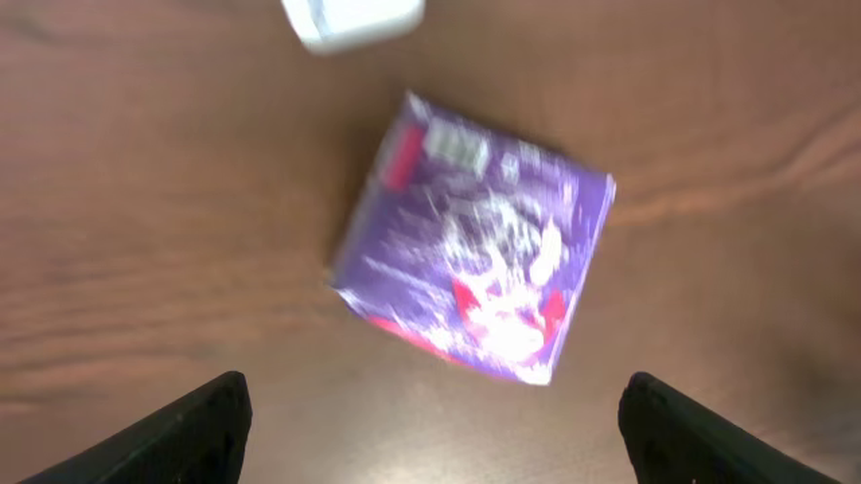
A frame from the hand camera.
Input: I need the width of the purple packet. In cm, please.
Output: 12.6
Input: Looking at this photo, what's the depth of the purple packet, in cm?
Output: 22.1
